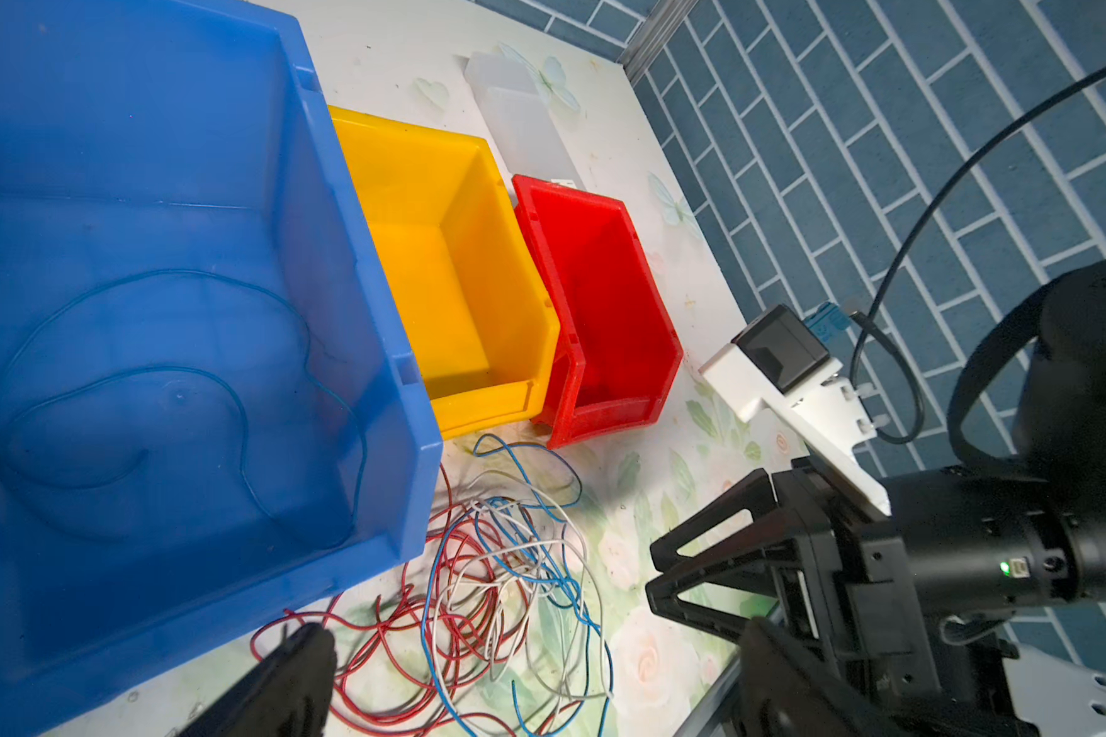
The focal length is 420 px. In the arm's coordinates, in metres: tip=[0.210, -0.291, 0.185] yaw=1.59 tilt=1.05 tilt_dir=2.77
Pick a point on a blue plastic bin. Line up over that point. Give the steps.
Blue plastic bin: at (143, 150)
Spot straight below the gripper: (353, 618)
Error right in the image ≈ -0.142 m
Error up in the image ≈ 0.194 m
Image right, in the arm's axes = (cos(yaw), sin(yaw)) = (cos(1.59), sin(1.59)) = (-0.019, 1.000)
Image up, in the arm's axes = (-sin(yaw), cos(yaw)) = (-1.000, -0.019)
Move = error right × image right + error up × image up = -0.142 × (-0.019, 1.000) + 0.194 × (-1.000, -0.019) = (-0.191, -0.146) m
New position = tip + move = (0.210, -0.291) + (-0.191, -0.146) = (0.019, -0.437) m
Distance to move = √((-0.191)² + (-0.146)²) = 0.240 m
Lined up already (within 0.02 m)? 0.240 ≥ 0.02, so no
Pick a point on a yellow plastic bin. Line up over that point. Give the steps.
Yellow plastic bin: at (474, 305)
Spot straight below the gripper: (353, 618)
Error right in the image ≈ 0.050 m
Error up in the image ≈ 0.198 m
Image right, in the arm's axes = (cos(yaw), sin(yaw)) = (cos(1.59), sin(1.59)) = (-0.019, 1.000)
Image up, in the arm's axes = (-sin(yaw), cos(yaw)) = (-1.000, -0.019)
Move = error right × image right + error up × image up = 0.050 × (-0.019, 1.000) + 0.198 × (-1.000, -0.019) = (-0.199, 0.046) m
New position = tip + move = (0.210, -0.291) + (-0.199, 0.046) = (0.011, -0.245) m
Distance to move = √((-0.199)² + 0.046²) = 0.204 m
Lined up already (within 0.02 m)? 0.204 ≥ 0.02, so no
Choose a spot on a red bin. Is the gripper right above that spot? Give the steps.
Red bin: at (617, 357)
Spot straight below the gripper: (353, 618)
Error right in the image ≈ 0.184 m
Error up in the image ≈ 0.191 m
Image right, in the arm's axes = (cos(yaw), sin(yaw)) = (cos(1.59), sin(1.59)) = (-0.019, 1.000)
Image up, in the arm's axes = (-sin(yaw), cos(yaw)) = (-1.000, -0.019)
Move = error right × image right + error up × image up = 0.184 × (-0.019, 1.000) + 0.191 × (-1.000, -0.019) = (-0.194, 0.180) m
New position = tip + move = (0.210, -0.291) + (-0.194, 0.180) = (0.016, -0.111) m
Distance to move = √((-0.194)² + 0.180²) = 0.265 m
Lined up (within 0.02 m)? 0.265 ≥ 0.02, so no
